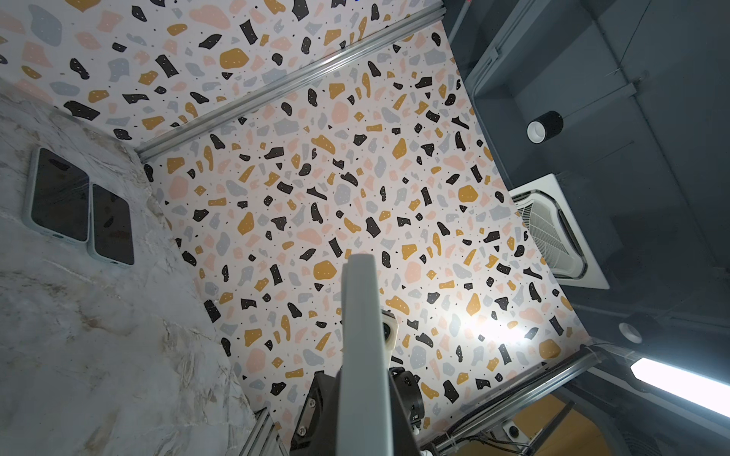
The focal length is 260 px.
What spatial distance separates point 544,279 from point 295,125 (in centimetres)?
88.9

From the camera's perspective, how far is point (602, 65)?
2062 millimetres

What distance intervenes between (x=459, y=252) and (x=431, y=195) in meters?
0.187

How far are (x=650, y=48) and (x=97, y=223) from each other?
10.009 ft

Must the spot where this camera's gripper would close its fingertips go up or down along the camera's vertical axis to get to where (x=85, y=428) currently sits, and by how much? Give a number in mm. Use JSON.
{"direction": "down", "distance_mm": 161}

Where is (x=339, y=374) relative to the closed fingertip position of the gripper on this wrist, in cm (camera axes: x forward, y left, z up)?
(-1.6, 0.6, 1.3)

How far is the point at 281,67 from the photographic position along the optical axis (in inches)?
27.02

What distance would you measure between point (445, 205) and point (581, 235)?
193.1 cm

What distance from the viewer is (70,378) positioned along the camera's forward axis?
0.316 metres

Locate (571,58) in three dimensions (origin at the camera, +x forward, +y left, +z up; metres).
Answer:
(2.248, -1.853, 1.496)

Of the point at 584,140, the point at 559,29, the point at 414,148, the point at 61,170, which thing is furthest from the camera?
the point at 584,140

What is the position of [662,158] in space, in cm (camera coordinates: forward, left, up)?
(195.8, -231.2, 58.9)

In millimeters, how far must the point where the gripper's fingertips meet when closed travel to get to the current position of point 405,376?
283

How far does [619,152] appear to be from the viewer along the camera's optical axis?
7.180 feet

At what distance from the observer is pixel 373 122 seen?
2.563 feet

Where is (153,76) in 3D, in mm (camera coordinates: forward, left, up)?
(541, 436, 324)

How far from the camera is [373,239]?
77.3 cm

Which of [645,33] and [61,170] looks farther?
[645,33]

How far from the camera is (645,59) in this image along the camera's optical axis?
5.982 ft

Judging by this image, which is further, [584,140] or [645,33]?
[584,140]

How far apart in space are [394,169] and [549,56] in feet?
8.861

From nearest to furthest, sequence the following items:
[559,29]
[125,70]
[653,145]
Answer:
[125,70]
[653,145]
[559,29]

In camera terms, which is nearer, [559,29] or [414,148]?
[414,148]

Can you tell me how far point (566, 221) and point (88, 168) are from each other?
8.891ft

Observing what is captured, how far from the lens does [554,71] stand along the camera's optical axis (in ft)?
7.944

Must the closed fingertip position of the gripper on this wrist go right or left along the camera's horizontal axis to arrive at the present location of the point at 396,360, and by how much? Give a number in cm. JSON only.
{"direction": "right", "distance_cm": 10.6}

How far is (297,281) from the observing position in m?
0.738
